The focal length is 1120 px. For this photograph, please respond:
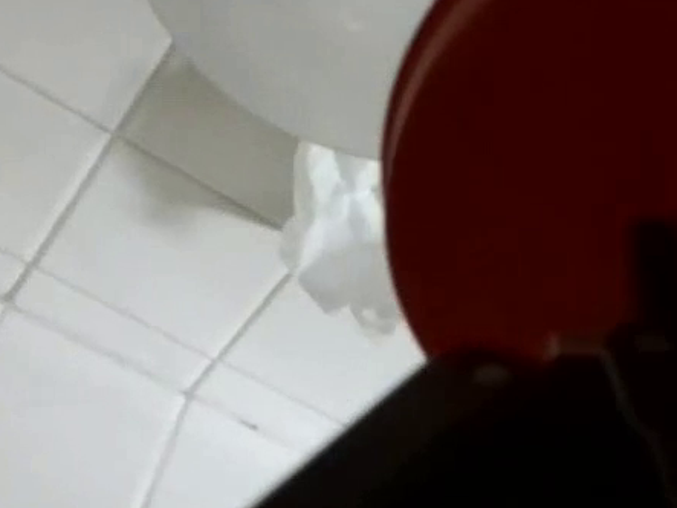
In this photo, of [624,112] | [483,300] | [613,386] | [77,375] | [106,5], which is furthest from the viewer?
[77,375]

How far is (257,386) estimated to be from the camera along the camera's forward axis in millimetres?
682

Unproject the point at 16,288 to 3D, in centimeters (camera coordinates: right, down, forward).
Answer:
(-17.2, 1.7, 67.0)

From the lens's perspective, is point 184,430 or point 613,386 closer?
point 613,386

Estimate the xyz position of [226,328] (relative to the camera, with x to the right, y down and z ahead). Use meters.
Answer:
(-0.059, 0.040, 0.656)

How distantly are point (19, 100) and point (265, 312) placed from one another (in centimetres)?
16.7

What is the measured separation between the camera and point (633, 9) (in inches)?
5.59

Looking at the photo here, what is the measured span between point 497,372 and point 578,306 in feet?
0.185

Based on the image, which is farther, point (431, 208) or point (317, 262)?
point (317, 262)

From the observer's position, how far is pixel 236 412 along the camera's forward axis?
700mm

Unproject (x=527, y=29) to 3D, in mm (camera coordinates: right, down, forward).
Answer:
(25, -30, 147)

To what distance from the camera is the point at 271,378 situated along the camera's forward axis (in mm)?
675

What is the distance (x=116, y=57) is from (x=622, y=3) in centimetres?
43.8

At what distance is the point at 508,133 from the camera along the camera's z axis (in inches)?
6.19

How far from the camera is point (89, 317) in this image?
0.672 metres

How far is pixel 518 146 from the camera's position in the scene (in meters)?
0.158

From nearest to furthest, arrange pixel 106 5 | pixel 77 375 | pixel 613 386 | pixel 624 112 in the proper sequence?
pixel 613 386 < pixel 624 112 < pixel 106 5 < pixel 77 375

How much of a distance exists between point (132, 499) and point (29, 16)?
0.854 feet

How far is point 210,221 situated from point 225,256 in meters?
0.024

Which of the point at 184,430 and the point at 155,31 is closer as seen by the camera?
the point at 155,31

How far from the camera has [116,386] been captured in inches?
26.94

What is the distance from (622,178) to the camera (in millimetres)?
157

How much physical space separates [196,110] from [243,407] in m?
0.209
